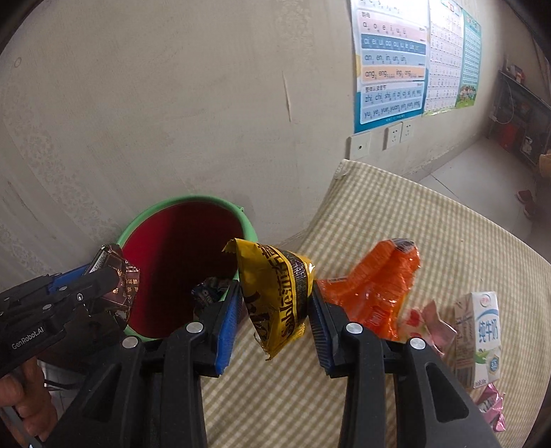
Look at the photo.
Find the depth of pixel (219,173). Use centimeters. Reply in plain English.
Pixel (219,173) sits 44.3 centimeters from the camera.

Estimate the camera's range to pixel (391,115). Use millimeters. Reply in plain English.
The distance from the camera to pixel (391,115) is 552 millimeters.

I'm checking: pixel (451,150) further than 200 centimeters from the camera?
nope

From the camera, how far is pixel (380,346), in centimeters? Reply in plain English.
Pixel (380,346) lies at roughly 6.1 centimeters from the camera.

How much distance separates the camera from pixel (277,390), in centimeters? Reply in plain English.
Looking through the camera, pixel (277,390) is about 17.2 centimeters away.

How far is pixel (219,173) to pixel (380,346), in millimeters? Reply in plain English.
The direct distance between pixel (219,173) and pixel (380,346) works out to 438 millimeters.

